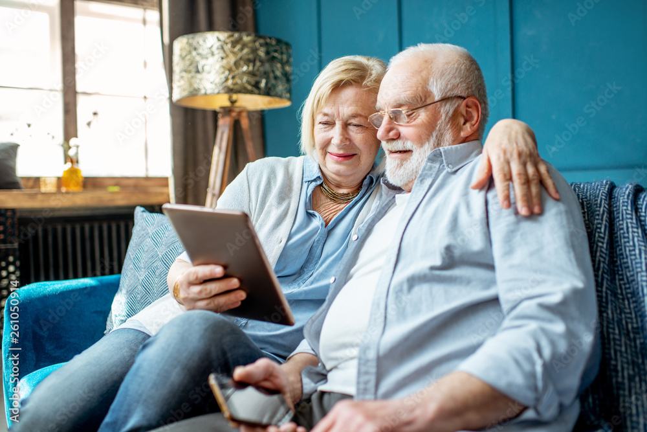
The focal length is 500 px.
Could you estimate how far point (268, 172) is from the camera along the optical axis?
140 centimetres

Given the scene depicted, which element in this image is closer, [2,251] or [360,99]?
[360,99]

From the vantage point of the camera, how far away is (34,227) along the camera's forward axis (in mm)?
2859

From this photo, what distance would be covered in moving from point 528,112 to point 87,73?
9.07ft

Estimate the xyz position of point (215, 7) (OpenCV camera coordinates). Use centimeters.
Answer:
(-73, -141, 337)

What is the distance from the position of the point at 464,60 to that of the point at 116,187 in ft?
8.27

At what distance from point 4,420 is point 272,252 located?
1.37 m

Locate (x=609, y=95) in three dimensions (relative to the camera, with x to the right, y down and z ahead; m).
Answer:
(0.96, -0.40, 1.67)

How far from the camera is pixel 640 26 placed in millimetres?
1591

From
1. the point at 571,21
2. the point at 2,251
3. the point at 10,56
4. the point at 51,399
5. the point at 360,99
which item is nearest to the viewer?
the point at 51,399

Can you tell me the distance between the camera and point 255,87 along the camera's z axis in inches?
92.7

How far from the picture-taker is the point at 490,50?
2.08m

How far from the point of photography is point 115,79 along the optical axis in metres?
3.40

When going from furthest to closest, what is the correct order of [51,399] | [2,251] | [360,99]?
[2,251] > [360,99] > [51,399]

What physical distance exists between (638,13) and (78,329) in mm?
2042

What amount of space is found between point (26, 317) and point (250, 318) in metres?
0.77

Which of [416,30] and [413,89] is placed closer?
[413,89]

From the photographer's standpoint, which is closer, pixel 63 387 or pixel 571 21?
pixel 63 387

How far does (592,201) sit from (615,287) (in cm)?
18

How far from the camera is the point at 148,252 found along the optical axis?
1639 millimetres

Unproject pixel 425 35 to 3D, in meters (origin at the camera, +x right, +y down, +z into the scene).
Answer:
(0.49, -0.87, 2.41)

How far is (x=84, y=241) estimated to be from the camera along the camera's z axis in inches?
119

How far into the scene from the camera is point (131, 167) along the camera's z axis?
11.4ft
